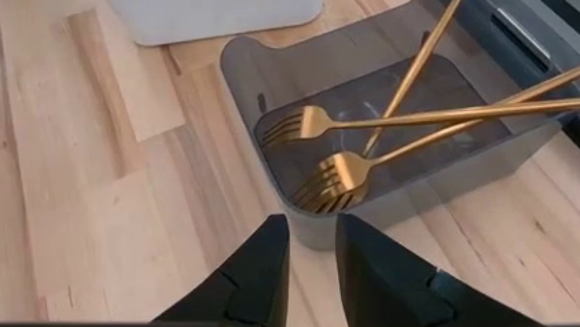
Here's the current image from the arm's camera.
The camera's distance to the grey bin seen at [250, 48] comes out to 30 centimeters.
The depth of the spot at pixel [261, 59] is 31 centimeters.
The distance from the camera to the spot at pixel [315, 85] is 35 centimeters.
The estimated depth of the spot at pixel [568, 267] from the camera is 28 centimeters.
